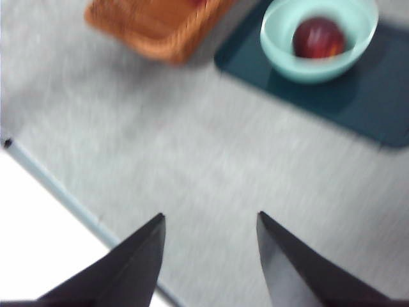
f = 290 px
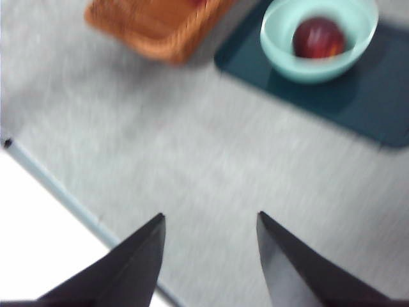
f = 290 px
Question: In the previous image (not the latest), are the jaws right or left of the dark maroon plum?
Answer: Left.

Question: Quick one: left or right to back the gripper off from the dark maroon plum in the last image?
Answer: Left.

